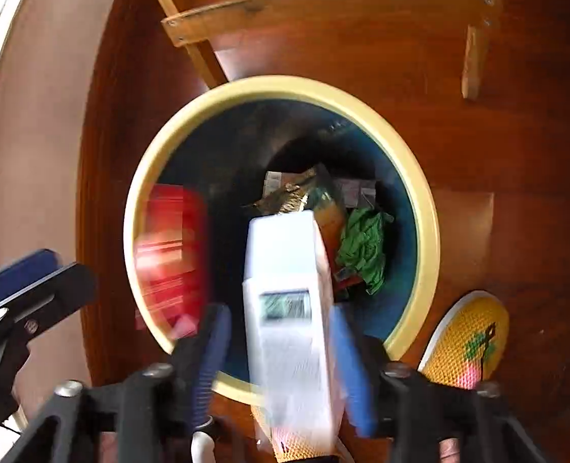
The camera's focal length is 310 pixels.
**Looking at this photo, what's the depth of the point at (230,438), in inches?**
18.9

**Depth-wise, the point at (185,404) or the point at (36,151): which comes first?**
point at (185,404)

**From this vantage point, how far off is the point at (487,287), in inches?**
13.6

